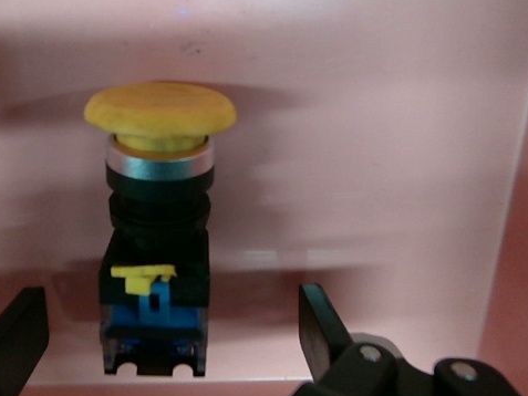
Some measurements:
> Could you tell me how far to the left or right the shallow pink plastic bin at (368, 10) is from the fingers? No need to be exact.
Right by 6 centimeters
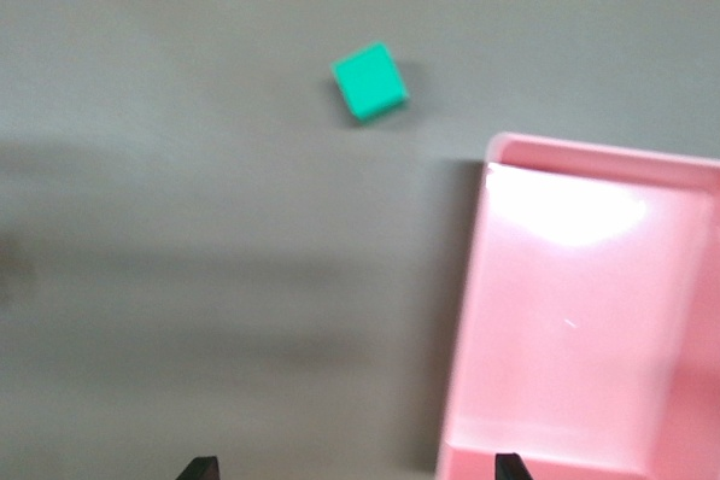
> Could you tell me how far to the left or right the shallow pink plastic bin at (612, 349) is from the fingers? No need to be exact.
Right by 24 centimeters
